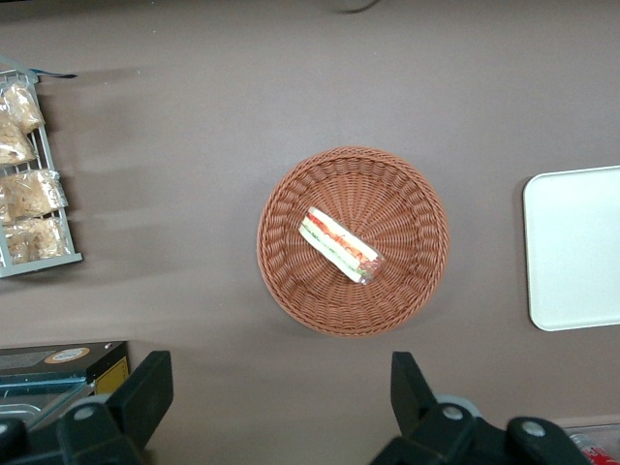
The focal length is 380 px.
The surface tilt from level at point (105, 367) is 88 deg.
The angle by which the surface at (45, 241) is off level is 26 deg.
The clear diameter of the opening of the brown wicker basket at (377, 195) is 0.27 meters.
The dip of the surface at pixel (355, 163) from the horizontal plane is 64 deg.
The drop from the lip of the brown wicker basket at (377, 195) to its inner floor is 0.05 meters.
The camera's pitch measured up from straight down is 4 deg.
